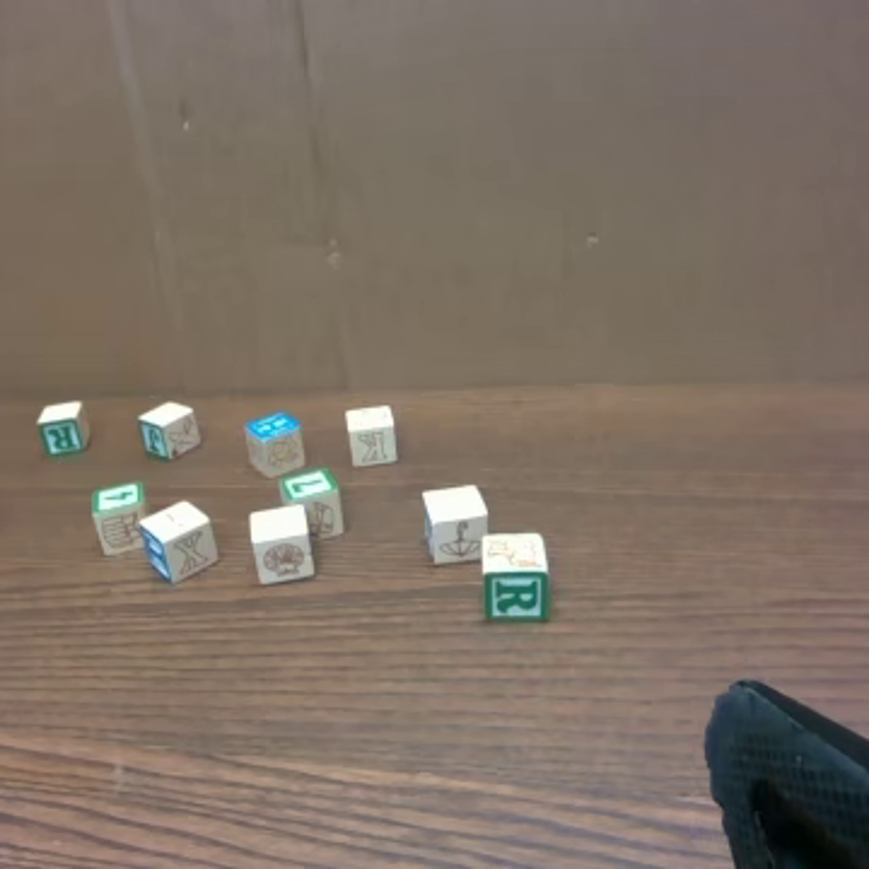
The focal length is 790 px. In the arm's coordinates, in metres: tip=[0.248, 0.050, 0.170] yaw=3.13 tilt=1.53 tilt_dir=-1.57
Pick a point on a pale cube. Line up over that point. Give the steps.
Pale cube: pixel (281, 529)
Spot straight below the gripper: below the image
Gap right in the image ≈ -0.050 m
Gap up in the image ≈ 0.274 m
Image right, in the arm's axes = (cos(yaw), sin(yaw)) = (cos(3.13), sin(3.13)) = (-1.000, 0.012)
Image up, in the arm's axes = (-sin(yaw), cos(yaw)) = (-0.012, -1.000)
Move = gap right × image right + gap up × image up = -0.050 × (-1.000, 0.012) + 0.274 × (-0.012, -1.000) = (0.047, -0.275) m
New position = tip + move = (0.248, 0.050) + (0.047, -0.275) = (0.295, -0.225) m
Length of the move = √(0.047² + (-0.275)²) = 0.279 m
Lined up before the move (within 0.02 m)? 0.279 ≥ 0.02, so no
